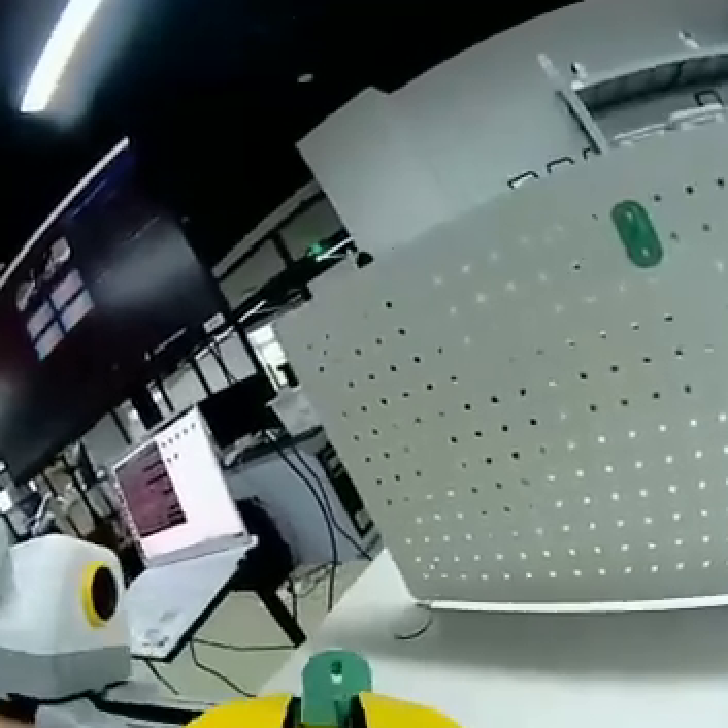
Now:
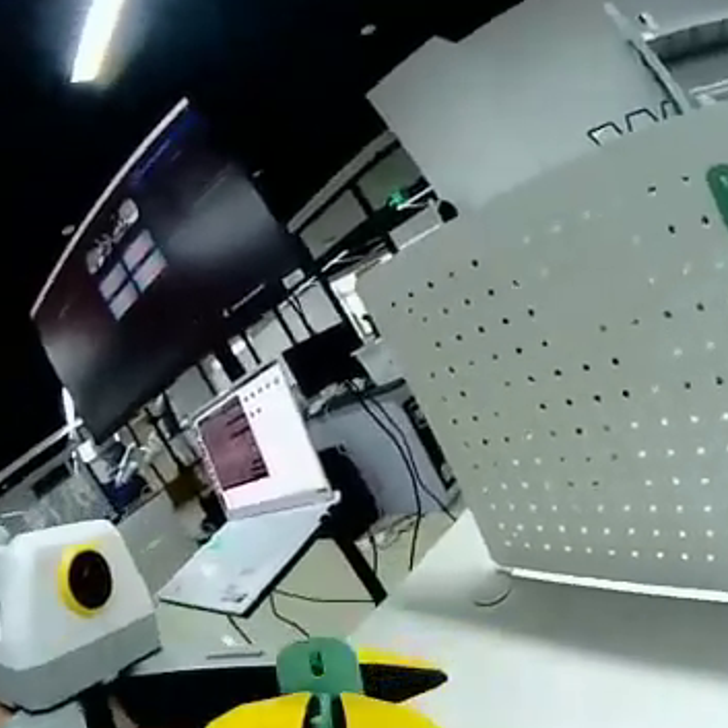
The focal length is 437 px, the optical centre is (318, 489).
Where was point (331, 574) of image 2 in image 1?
[248, 623]
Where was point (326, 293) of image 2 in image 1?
[243, 344]
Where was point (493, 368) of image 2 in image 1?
[405, 405]
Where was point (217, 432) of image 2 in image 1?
[134, 478]
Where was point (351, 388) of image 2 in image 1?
[265, 440]
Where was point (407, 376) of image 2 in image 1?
[322, 420]
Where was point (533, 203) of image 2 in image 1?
[445, 246]
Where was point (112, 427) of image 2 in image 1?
[28, 475]
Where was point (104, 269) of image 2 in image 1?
[32, 307]
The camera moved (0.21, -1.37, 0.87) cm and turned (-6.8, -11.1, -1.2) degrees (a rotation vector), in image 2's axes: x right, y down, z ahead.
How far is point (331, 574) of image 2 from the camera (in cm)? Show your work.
In image 1: (248, 623)
Lens distortion: small
With the camera's turn undone = (248, 623) rotated by (6.8, 11.1, 1.2) degrees = (332, 566)
Disparity in y = 566 − 574 = -8 px, too small to triangulate
Estimated depth ≈ 256.9 cm
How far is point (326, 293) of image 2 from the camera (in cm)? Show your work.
In image 1: (243, 344)
Lens distortion: too large to triangulate
Estimated depth ≈ 435.2 cm
